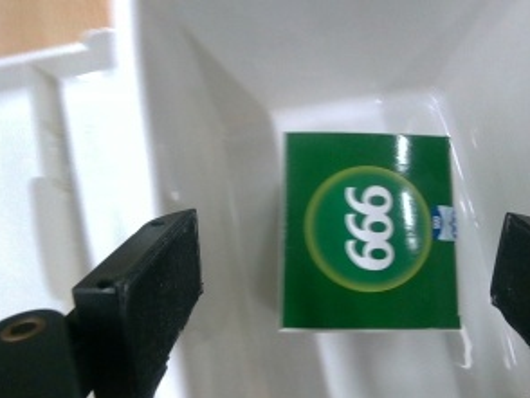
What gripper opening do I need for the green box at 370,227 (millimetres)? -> I'd estimate 74 mm.
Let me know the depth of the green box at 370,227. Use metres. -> It's roughly 0.170 m from the lens.
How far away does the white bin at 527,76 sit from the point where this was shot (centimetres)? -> 19.3 cm, roughly.
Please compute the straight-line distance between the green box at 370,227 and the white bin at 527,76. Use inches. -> They're about 4.4 in apart.
